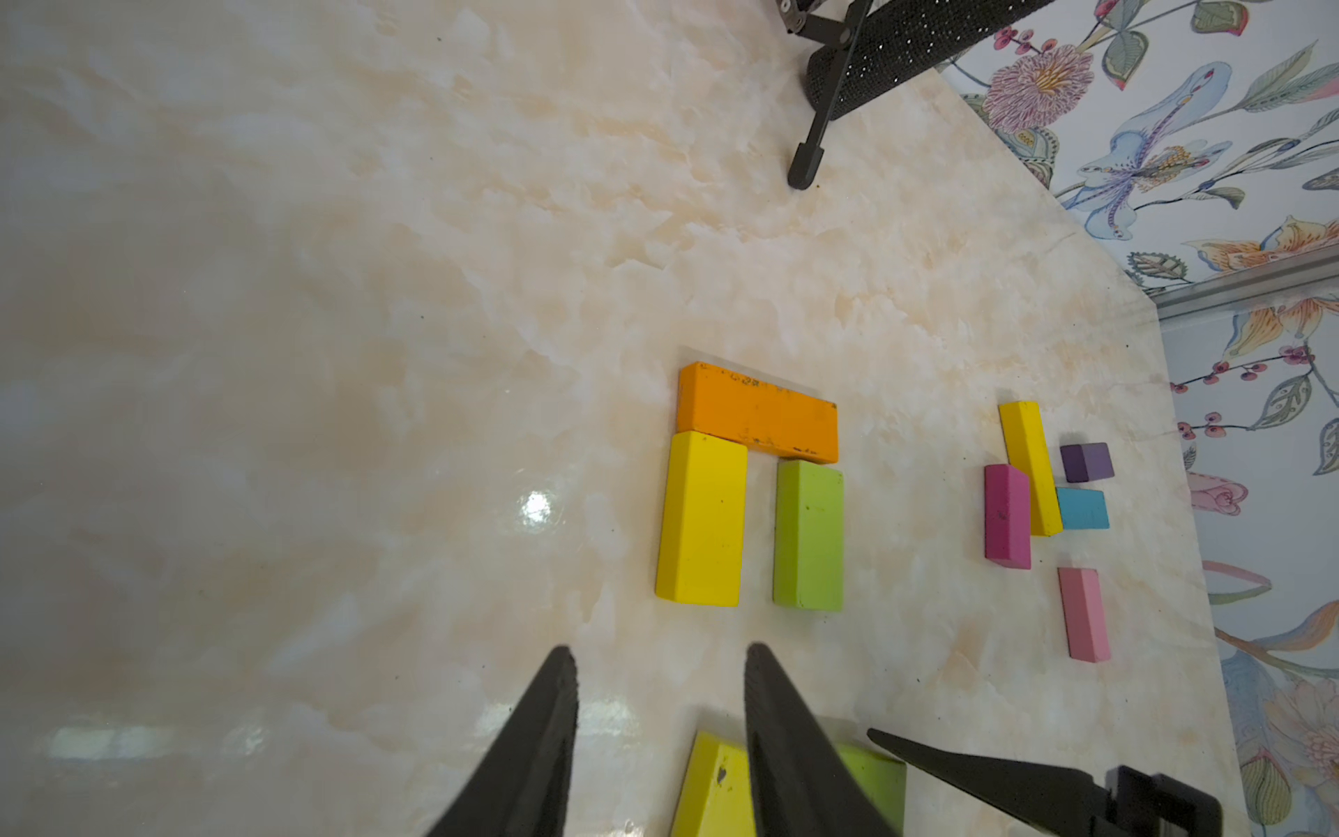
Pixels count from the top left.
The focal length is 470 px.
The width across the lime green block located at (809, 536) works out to 3.2 cm.
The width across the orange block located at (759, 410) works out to 3.0 cm.
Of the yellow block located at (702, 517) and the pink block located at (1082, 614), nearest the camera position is the yellow block.
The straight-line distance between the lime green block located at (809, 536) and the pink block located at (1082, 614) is 28.9 cm.
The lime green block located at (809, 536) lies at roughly 20.7 cm from the camera.
